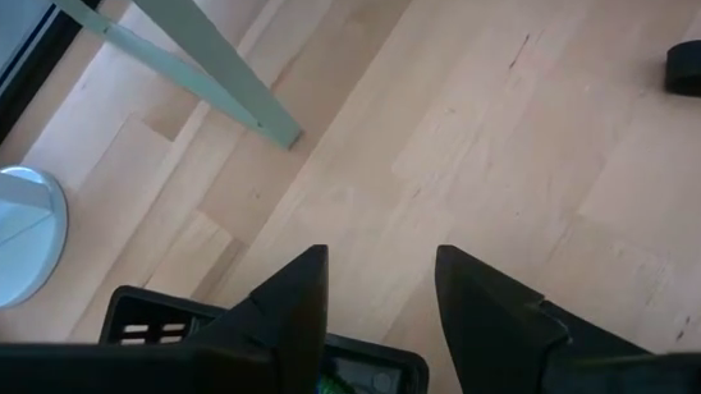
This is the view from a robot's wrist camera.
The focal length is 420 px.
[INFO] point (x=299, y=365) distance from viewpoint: 71 millimeters
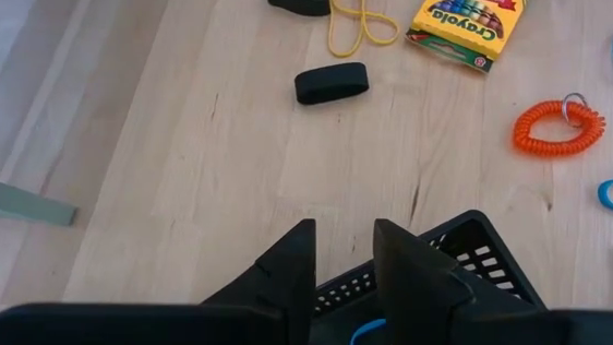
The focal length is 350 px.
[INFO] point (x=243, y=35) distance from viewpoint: 307 millimeters
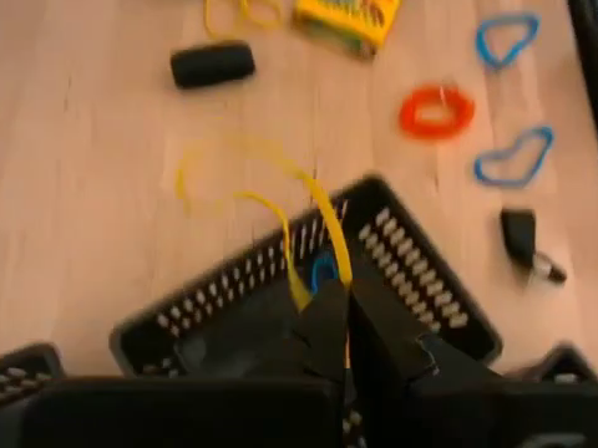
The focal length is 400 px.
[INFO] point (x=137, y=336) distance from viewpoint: 183 millimeters
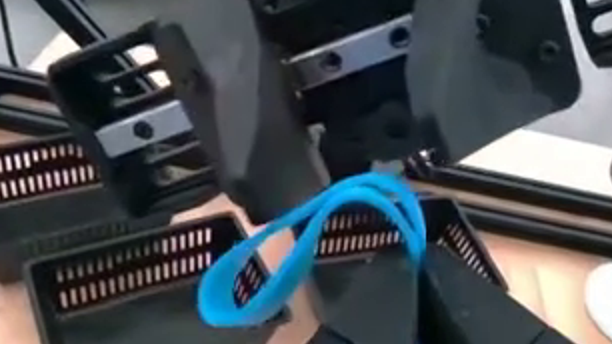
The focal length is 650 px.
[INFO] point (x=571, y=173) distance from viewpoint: 715 millimeters
